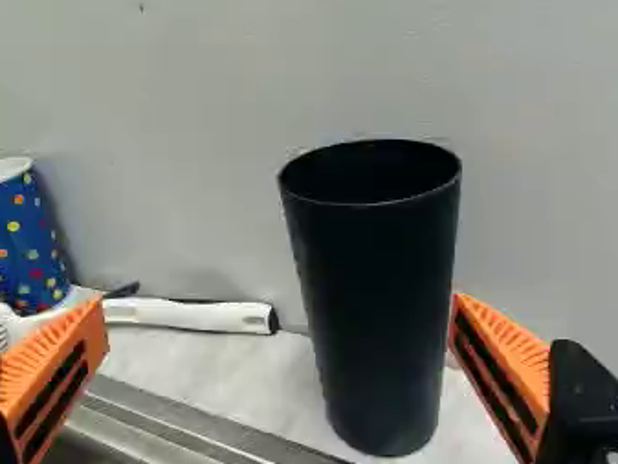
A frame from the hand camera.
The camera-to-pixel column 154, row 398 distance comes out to thirty-two centimetres.
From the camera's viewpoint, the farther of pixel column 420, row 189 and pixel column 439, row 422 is pixel column 439, row 422.
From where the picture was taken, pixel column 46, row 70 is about thirty-five centimetres away.
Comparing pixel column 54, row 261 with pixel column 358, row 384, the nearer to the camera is pixel column 358, row 384.
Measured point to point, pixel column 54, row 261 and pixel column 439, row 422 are thirty-seven centimetres apart.
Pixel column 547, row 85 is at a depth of twenty-two centimetres.
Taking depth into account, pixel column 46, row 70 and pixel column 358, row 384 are thirty-five centimetres apart.
